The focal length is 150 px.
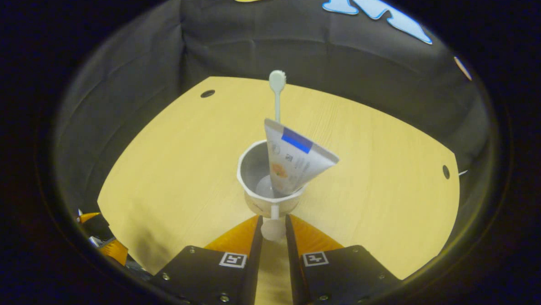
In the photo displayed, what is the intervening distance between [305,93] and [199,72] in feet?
2.16

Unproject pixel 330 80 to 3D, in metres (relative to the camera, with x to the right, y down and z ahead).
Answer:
(0.190, -0.264, 0.394)

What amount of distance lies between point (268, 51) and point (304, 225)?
22.65 inches

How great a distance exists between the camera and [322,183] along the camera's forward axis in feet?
0.79

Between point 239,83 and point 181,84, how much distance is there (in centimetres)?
59.5

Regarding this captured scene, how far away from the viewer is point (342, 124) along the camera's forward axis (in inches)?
12.79

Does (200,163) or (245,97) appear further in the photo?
(245,97)

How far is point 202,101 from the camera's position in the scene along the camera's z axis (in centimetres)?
41.7

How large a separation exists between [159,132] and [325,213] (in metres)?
0.48

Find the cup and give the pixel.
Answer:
(260, 204)

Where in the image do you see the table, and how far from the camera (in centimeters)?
[174, 168], 27.4 centimeters

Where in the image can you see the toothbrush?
[277,93]

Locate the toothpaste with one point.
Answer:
(296,157)

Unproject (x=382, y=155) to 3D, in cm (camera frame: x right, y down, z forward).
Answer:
(25.4, 0.7, 26.2)

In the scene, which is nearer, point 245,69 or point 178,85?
point 245,69

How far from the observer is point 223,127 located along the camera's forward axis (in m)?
0.34

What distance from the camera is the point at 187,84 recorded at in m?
0.77

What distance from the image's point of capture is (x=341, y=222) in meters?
0.20

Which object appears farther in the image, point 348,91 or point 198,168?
point 348,91

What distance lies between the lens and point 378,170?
0.797ft

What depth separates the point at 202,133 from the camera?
33.0 cm
